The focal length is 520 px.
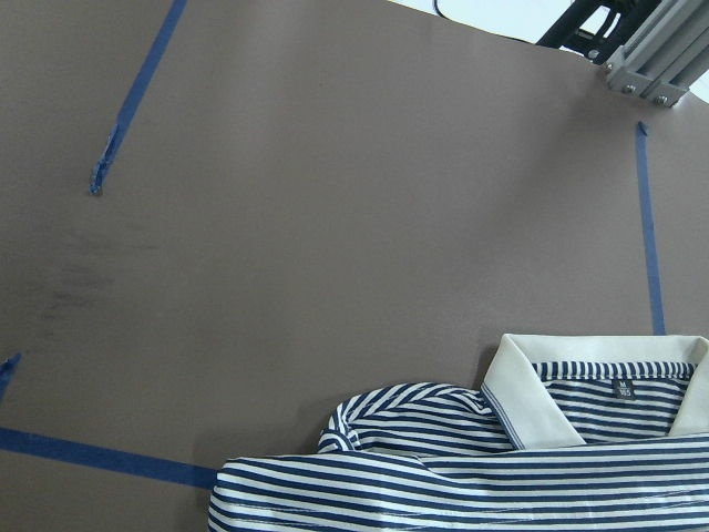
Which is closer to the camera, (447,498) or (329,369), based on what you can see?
(447,498)

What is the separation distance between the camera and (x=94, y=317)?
290mm

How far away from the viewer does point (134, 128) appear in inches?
13.63

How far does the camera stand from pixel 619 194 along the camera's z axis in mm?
417

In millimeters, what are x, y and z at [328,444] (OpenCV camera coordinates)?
(-14, 93, 271)

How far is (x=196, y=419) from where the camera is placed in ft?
0.919

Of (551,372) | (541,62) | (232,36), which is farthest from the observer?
(541,62)

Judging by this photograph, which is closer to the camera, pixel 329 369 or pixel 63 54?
pixel 329 369

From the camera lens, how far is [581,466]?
0.959 feet

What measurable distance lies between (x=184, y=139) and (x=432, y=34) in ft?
0.777

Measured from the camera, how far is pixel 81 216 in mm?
313

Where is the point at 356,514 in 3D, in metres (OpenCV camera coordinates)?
(0.001, 0.120, 0.251)

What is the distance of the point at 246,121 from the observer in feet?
1.207

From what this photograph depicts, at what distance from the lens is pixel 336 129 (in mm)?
382

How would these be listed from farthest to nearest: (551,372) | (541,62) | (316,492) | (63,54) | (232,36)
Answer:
(541,62)
(232,36)
(63,54)
(551,372)
(316,492)

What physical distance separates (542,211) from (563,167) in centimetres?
5.1

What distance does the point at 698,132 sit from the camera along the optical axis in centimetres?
47.0

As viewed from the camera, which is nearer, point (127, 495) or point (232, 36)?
point (127, 495)

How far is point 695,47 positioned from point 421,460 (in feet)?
1.296

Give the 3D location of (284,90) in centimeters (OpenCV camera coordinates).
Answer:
(-5.3, -13.4, 38.7)

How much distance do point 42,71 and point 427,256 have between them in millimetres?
291

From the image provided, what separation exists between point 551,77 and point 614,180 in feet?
0.363

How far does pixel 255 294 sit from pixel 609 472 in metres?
0.231
